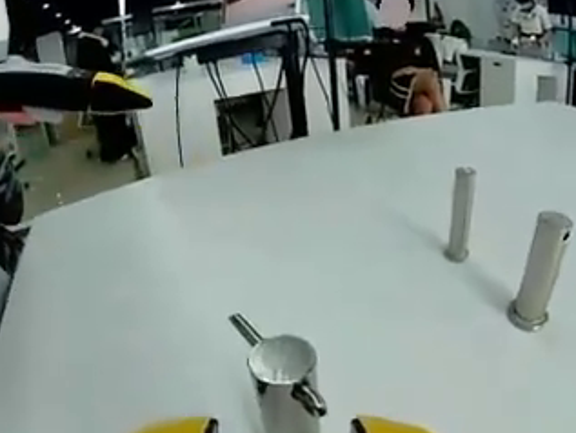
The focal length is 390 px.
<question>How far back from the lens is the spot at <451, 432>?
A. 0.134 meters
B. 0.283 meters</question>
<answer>A.</answer>
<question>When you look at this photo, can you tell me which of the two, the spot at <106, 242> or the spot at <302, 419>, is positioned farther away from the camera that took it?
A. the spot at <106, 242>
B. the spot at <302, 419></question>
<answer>A.</answer>
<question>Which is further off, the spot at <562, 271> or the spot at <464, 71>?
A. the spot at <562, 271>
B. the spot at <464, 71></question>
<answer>B.</answer>
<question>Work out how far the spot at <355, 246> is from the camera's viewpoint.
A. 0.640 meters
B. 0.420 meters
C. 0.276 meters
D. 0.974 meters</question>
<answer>C.</answer>
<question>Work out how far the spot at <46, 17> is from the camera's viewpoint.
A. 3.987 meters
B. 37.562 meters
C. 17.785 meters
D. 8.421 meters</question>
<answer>A.</answer>
